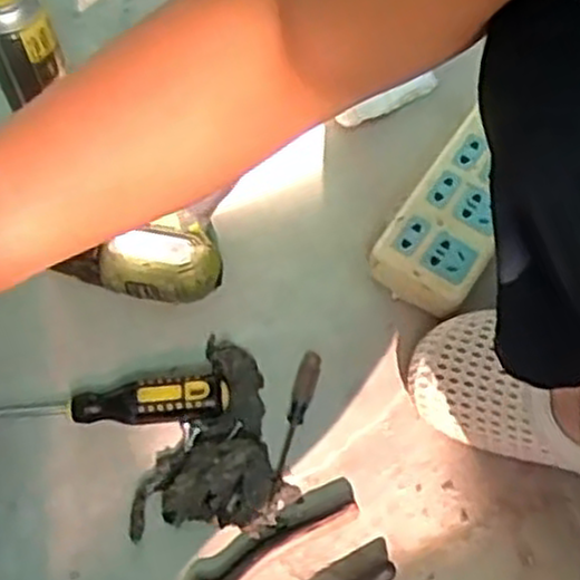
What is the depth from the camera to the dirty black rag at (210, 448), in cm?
59.2
